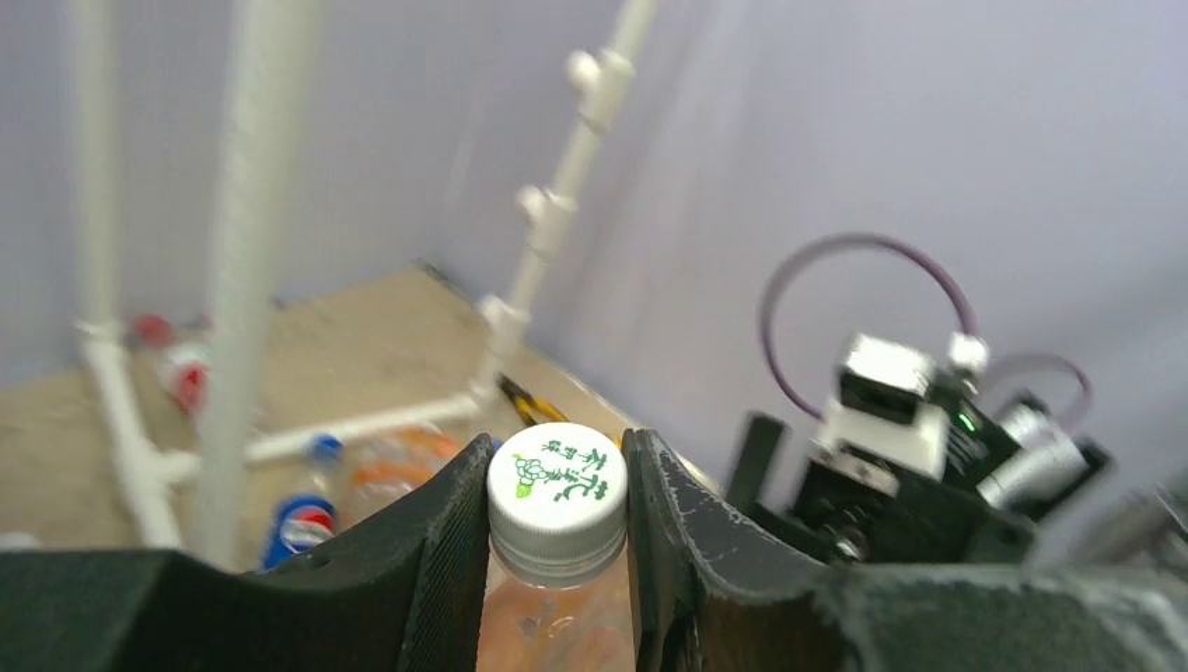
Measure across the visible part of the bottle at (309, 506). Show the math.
True size ≈ 4.7 cm
Endpoints: (284, 499), (335, 514)
Size in the image = √((335 − 284)² + (514 − 499)²) = 53 px
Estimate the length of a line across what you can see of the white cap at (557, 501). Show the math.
True size ≈ 3.3 cm
Endpoints: (557, 423), (557, 585)
Size in the image = 585 − 423 = 162 px
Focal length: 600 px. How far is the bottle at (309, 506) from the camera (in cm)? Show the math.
Depth = focal length × true size ÷ size in the image = 600 × 4.7 ÷ 53 = 53.2 cm
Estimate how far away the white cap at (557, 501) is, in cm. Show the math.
Depth = focal length × true size ÷ size in the image = 600 × 3.3 ÷ 162 = 12.2 cm
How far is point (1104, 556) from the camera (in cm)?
68.5
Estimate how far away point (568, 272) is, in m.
0.974
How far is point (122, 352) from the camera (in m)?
0.645
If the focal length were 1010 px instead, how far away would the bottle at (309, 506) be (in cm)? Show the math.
Depth = focal length × true size ÷ size in the image = 1010 × 4.7 ÷ 53 = 89.6 cm
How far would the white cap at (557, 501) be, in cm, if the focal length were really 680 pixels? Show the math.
Depth = focal length × true size ÷ size in the image = 680 × 3.3 ÷ 162 = 13.9 cm
